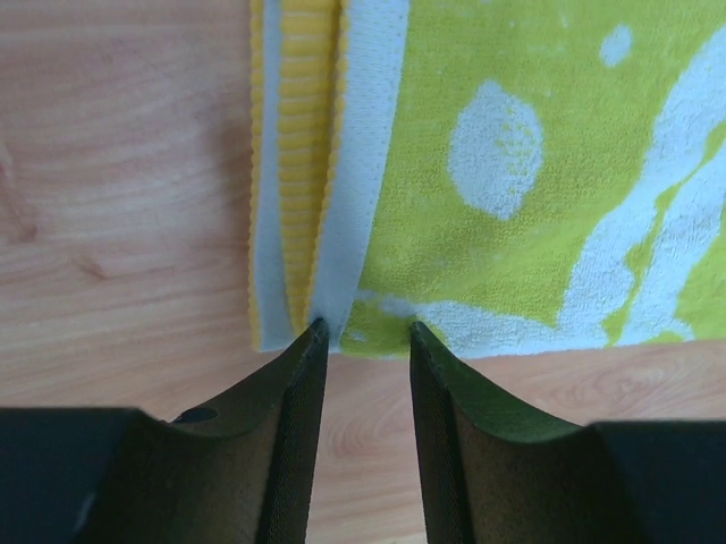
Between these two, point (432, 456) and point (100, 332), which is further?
point (100, 332)

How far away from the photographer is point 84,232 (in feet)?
0.418

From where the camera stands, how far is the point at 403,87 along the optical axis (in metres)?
0.119

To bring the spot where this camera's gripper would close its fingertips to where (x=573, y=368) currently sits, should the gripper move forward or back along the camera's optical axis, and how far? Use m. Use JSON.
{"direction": "forward", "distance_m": 0.041}

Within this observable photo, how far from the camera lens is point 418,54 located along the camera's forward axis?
116mm

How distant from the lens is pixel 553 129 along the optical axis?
5.24 inches

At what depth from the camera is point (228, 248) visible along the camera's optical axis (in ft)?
0.452

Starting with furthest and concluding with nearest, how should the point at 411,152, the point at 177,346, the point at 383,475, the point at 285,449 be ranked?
the point at 383,475 > the point at 177,346 > the point at 411,152 > the point at 285,449

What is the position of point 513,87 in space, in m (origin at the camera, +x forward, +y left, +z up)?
(0.126, -0.041, 0.054)

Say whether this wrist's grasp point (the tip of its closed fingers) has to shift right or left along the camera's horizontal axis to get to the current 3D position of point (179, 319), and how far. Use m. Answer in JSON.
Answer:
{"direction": "left", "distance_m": 0.062}

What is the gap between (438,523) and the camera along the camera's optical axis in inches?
3.36

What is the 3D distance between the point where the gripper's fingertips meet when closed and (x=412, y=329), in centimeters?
1.7

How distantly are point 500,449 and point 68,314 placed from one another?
0.141 m

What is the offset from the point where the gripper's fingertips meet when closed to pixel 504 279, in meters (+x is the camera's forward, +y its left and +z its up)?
(0.000, -0.046, 0.019)

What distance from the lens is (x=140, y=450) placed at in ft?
0.117

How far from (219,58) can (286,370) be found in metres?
0.082

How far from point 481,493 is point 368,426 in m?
0.130

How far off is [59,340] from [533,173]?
0.523ft

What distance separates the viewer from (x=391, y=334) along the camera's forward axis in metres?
0.152

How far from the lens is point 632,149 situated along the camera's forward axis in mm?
139

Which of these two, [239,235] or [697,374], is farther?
[697,374]

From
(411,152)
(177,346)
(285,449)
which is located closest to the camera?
(285,449)

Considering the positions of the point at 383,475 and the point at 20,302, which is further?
the point at 383,475

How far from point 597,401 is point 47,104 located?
231 mm

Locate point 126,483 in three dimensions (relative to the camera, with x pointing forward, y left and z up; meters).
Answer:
(0.034, 0.019, -0.016)

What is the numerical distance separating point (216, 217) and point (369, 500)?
0.146m

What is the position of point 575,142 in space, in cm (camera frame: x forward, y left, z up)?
(13.6, -6.3, 4.1)
